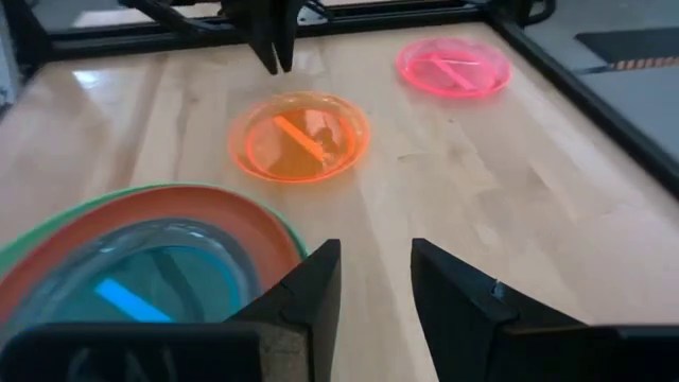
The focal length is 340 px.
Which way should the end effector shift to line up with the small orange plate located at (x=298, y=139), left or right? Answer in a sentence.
In this image, the small orange plate located at (x=298, y=139) sits on the gripper's left.
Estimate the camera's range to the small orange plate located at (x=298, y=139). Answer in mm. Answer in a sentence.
From where the picture was taken, the small orange plate located at (x=298, y=139) is about 397 mm away.
